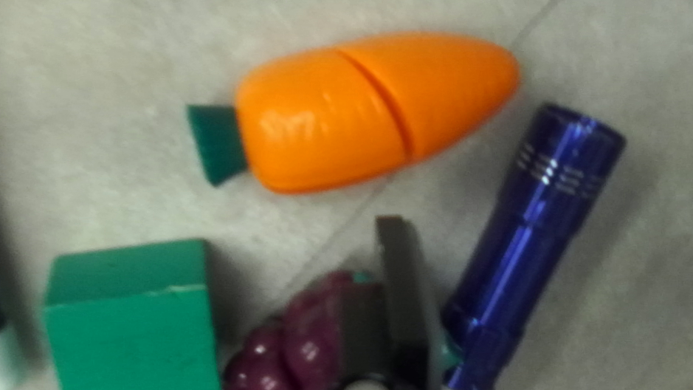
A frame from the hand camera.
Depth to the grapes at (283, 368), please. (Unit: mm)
209
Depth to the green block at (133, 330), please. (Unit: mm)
196
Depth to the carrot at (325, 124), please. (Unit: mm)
176
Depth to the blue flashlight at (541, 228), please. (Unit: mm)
211
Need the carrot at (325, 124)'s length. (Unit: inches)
3.0
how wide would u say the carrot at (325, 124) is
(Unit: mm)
31
